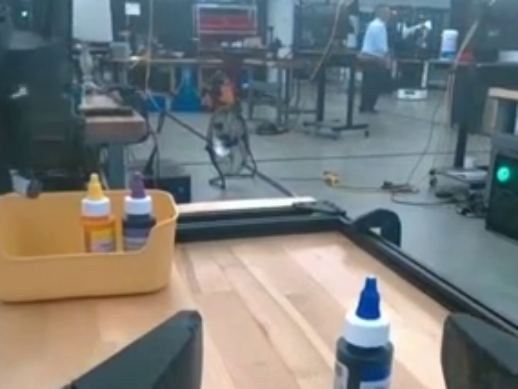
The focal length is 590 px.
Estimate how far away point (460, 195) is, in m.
4.16
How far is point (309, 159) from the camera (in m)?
4.65
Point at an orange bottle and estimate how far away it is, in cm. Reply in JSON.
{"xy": [99, 231], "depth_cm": 62.3}
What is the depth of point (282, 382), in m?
0.46
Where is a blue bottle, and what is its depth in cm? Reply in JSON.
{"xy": [362, 384], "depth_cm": 35.7}
